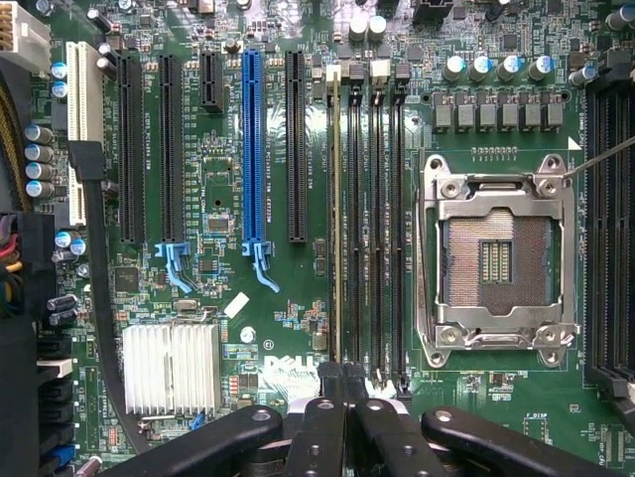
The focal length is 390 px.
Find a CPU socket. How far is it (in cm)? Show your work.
Pixel: (494, 250)
Endpoints: (496, 174), (497, 349)
Span in the image = √((497 - 496)² + (349 - 174)²) = 175 px
Actual span ≈ 8.3 cm
Distance from the camera = focal length · actual span / span in the image = 390 · 8.3 / 175 = 18.5 cm
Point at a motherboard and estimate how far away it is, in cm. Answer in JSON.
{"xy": [340, 183], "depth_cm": 18.9}
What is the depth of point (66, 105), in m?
0.19
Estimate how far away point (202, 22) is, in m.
0.19
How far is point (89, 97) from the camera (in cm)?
18.3
